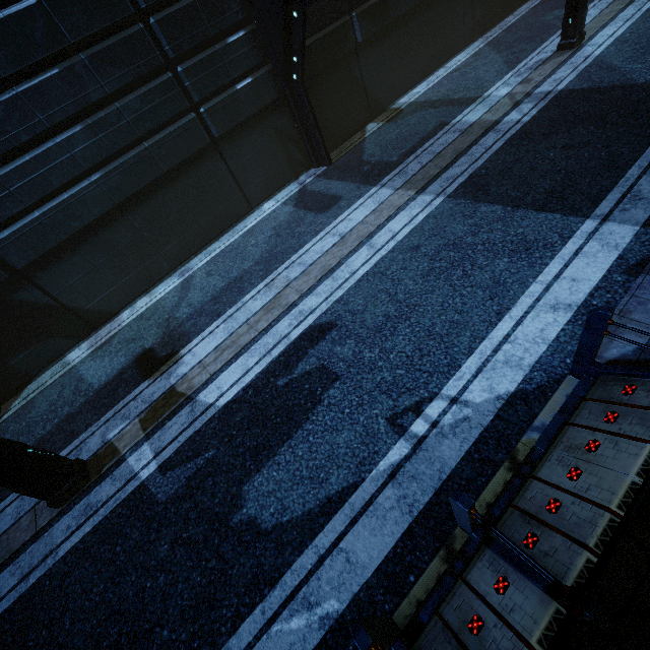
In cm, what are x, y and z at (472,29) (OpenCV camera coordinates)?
(627, -1252, 1379)

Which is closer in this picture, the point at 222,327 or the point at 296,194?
the point at 222,327

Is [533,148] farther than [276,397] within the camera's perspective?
Yes

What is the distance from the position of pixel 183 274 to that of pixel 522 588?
988cm

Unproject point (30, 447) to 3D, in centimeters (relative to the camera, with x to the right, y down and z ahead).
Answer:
(-480, 200, 531)

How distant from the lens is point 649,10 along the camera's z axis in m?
9.91

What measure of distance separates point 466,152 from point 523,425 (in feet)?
24.3

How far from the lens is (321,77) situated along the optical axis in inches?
416

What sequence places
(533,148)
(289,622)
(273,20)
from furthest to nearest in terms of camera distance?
(273,20) > (533,148) > (289,622)

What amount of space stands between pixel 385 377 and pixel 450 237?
134 inches

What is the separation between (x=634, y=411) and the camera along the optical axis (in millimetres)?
3119

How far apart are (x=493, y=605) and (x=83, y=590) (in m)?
5.32

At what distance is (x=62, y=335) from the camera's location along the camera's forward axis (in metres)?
8.95

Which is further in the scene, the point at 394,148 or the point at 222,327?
the point at 394,148

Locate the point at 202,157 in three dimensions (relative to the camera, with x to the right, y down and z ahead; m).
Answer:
(-3.52, -4.81, 9.35)

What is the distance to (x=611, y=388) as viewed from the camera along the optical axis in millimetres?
3469

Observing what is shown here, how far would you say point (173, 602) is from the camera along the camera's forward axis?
405 cm

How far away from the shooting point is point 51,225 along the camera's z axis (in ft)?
25.4

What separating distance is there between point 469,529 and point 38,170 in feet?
33.8

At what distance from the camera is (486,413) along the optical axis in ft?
13.6

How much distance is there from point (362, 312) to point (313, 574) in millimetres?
3985

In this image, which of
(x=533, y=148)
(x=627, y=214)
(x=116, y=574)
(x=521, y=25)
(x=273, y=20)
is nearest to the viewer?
(x=116, y=574)

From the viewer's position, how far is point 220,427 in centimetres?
555
